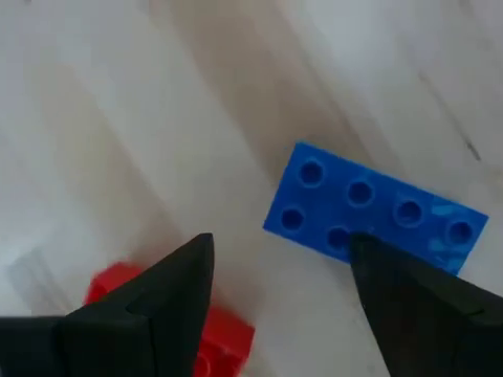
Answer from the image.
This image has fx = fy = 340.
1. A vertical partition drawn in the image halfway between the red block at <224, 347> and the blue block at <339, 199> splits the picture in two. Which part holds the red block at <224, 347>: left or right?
left
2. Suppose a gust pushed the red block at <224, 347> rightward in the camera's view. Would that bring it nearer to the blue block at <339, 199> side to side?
yes
